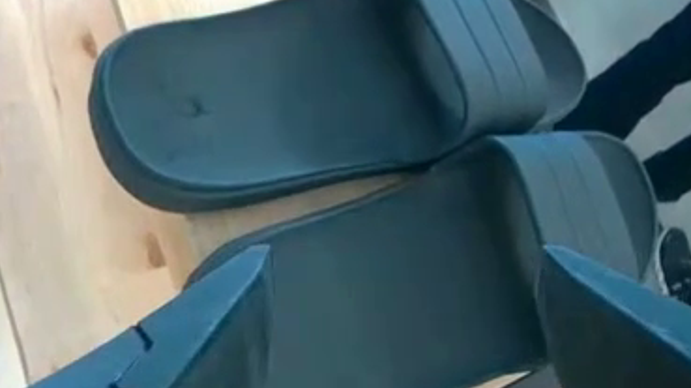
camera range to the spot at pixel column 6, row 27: 38cm
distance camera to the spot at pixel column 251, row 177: 23cm
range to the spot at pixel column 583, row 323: 9cm
